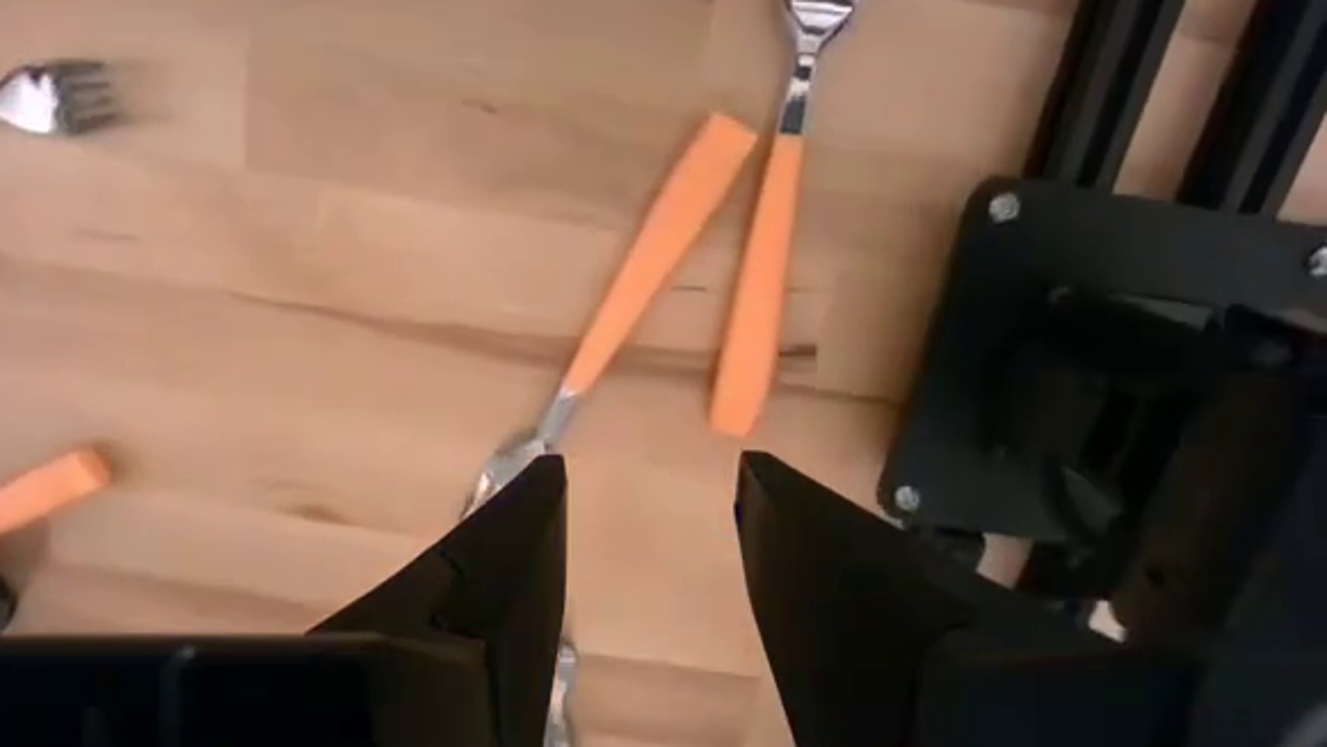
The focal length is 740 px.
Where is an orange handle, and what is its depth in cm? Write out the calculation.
Position in the image: (704, 170)
Edge pixels: (561, 388), (739, 122)
Size in the image = sqrt((739 - 561)**2 + (388 - 122)**2) = 320 px
Physical size ~ 11.4 cm
Depth = focal length * physical size / size in the image = 740 * 11.4 / 320 = 26.4 cm
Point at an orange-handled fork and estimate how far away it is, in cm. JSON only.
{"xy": [736, 419], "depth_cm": 27.5}
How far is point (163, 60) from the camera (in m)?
0.252
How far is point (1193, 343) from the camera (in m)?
0.184
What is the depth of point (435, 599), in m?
0.064
